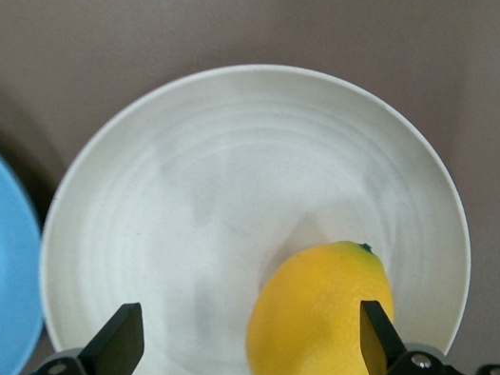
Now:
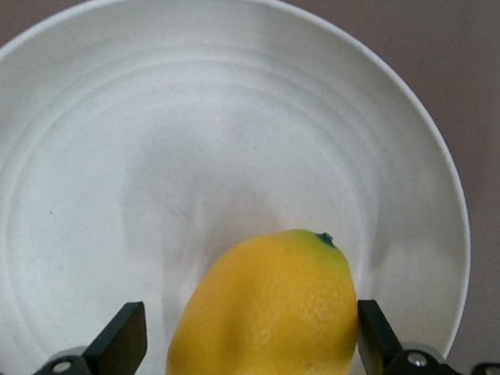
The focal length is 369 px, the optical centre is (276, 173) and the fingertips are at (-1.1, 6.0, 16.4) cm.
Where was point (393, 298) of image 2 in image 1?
[409, 294]
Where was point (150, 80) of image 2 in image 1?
[216, 128]
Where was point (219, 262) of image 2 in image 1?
[281, 268]
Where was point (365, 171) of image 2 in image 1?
[385, 194]
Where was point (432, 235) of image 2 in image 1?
[440, 243]
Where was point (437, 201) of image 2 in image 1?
[443, 217]
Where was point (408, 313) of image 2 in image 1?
[422, 306]
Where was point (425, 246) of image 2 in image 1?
[434, 252]
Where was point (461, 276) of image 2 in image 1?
[464, 275]
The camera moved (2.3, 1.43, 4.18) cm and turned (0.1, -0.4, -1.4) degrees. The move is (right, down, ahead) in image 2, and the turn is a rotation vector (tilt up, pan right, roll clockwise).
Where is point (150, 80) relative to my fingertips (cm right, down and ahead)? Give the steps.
Match in image 1: (216, 128)
Lens distortion: small
Corrected for the turn = (216, 128) rotated by (-0.1, 0.4, 1.4) degrees = (220, 127)
Shift in x = 220 - 150 = 70 px
Pixels from centre = 220 - 276 = -56 px
Depth = (focal length · move right - pixels from centre · move ahead) / shift = (369 · 2.3 - (-56) · 4.18) / 70 = (848.7 - (-234.08)) / 70 = 1082.78 / 70 = 15.5 cm
Right of the camera = (x - centre x) · depth / focal length = (150 - 276) · 15.5 / 369 = -5.3 cm
Down from the camera = (y - centre y) · depth / focal length = (80 - 173) · 15.5 / 369 = -3.9 cm
Offset = (right, down, depth) - fingertips = (-5.3, -3.9, 15.5) - (-1.1, 6.0, 16.4) = (-4.2, -9.9, -0.9) cm
Would closing now pinch that exact spot? no
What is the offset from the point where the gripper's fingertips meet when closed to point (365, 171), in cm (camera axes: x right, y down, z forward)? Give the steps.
Match in image 1: (385, 194)
Lens distortion: small
Corrected for the turn = (385, 194) rotated by (-0.1, 0.4, 1.4) degrees = (387, 197)
Shift in y = 197 - 171 = 26 px
Pixels from centre = 197 - 173 = 24 px
Depth = (focal length · move down - pixels from centre · move ahead) / shift = (369 · 1.43 - 24 · 4.18) / 26 = (527.67 - 100.32) / 26 = 427.35 / 26 = 16.4 cm
Right of the camera = (x - centre x) · depth / focal length = (365 - 276) · 16.4 / 369 = 4.0 cm
Down from the camera = (y - centre y) · depth / focal length = (171 - 173) · 16.4 / 369 = -0.1 cm
Offset = (right, down, depth) - fingertips = (4.0, -0.1, 16.4) - (-1.1, 6.0, 16.4) = (5.1, -6.1, 0.0) cm
Would closing now pinch that exact spot? no
